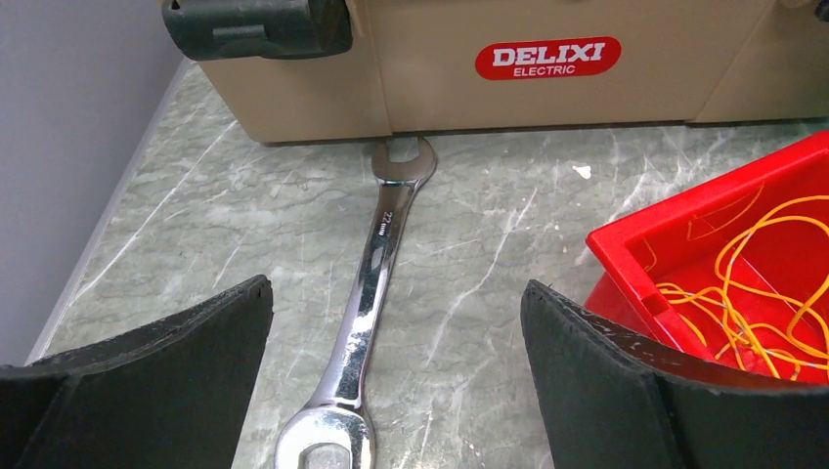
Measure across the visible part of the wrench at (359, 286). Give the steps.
True span ≈ 18.3 cm
Opposite edges: (327, 444), (387, 151)
Apparent span = √((387 - 327)² + (444 - 151)²) = 299 px
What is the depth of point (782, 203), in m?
0.187
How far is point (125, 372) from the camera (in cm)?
7.3
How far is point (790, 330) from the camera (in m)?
0.194
